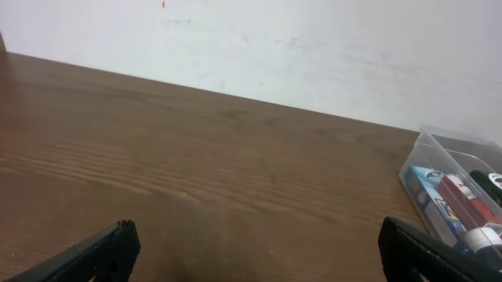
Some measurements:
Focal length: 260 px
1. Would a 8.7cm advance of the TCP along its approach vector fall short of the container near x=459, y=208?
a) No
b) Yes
b) Yes
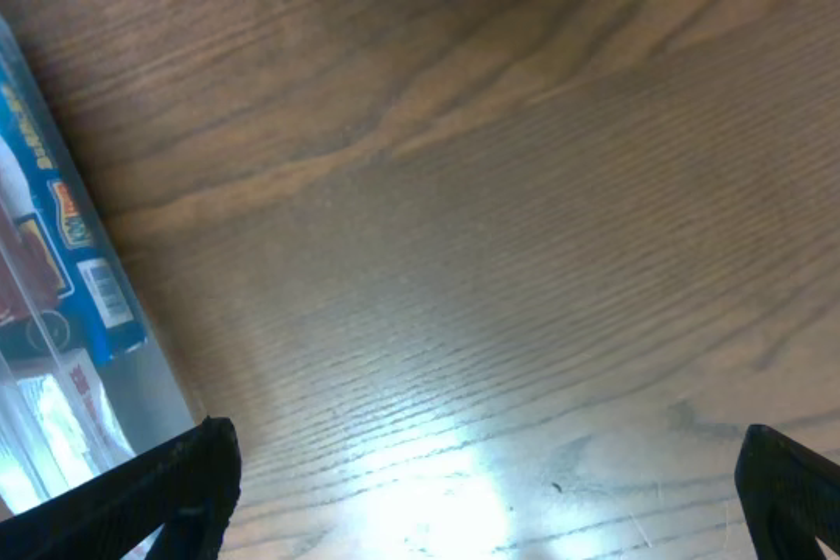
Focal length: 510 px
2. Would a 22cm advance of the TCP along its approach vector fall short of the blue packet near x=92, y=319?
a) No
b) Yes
a) No
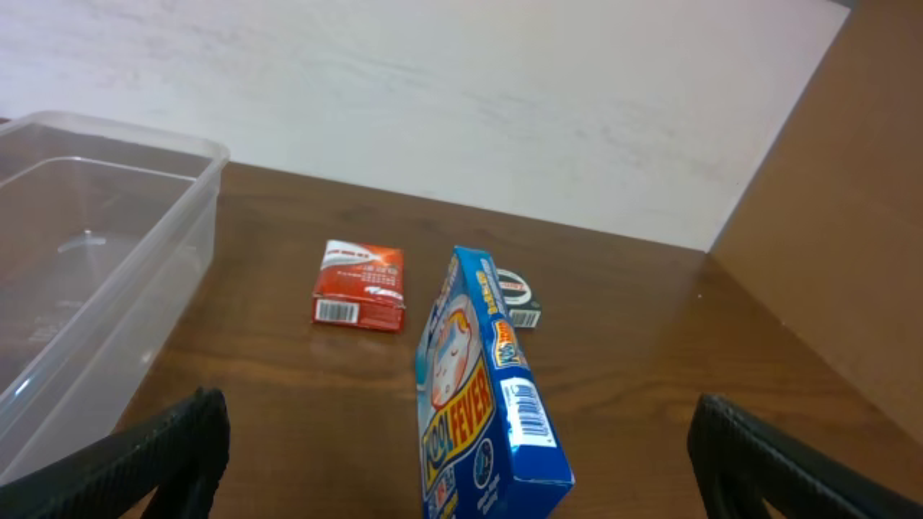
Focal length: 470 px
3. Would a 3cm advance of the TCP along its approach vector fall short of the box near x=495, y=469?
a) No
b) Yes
b) Yes
